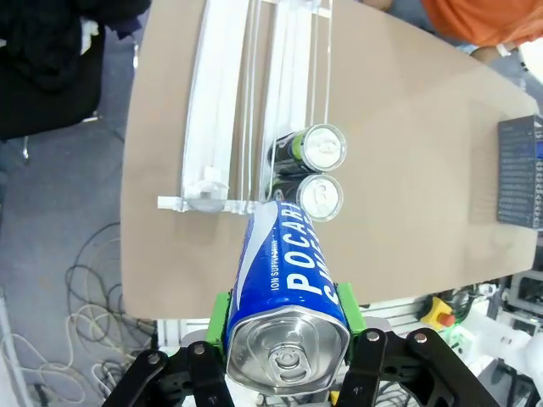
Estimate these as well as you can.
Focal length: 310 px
the surface at (373, 29) range from camera:
517 millimetres
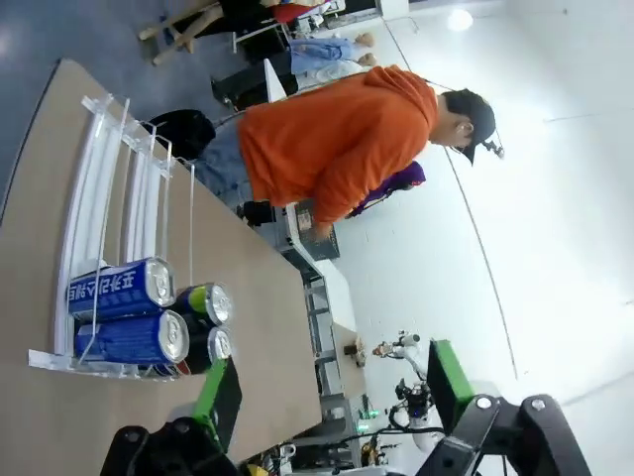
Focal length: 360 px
the surface at (536, 325) range from camera:
3656 millimetres
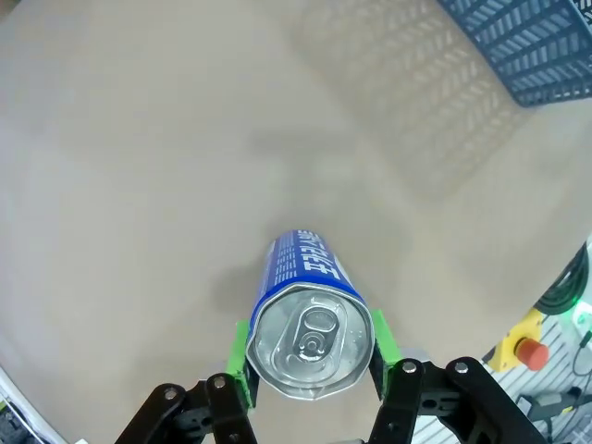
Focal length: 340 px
the surface at (65, 190) range from camera:
234 millimetres
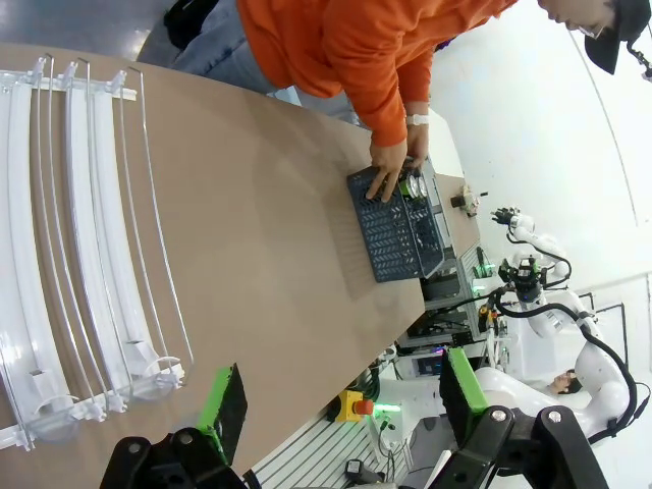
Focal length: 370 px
the surface at (521, 33) range from camera:
3269 millimetres
